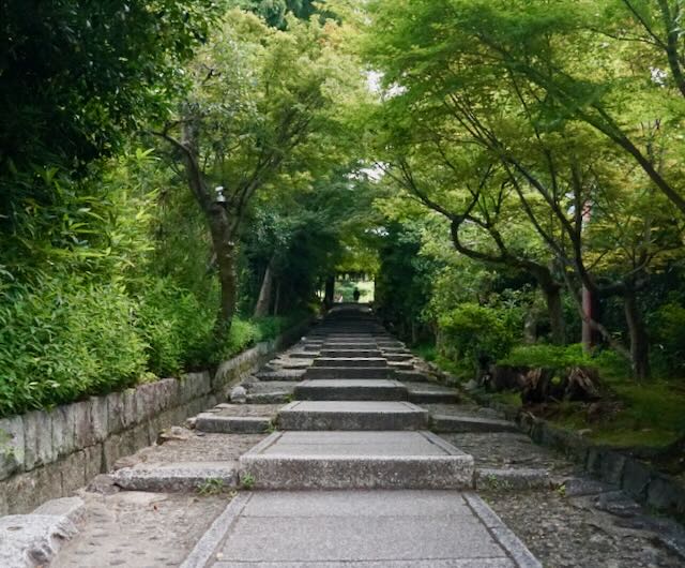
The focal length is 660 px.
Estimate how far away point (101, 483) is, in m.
4.527
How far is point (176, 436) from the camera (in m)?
6.449
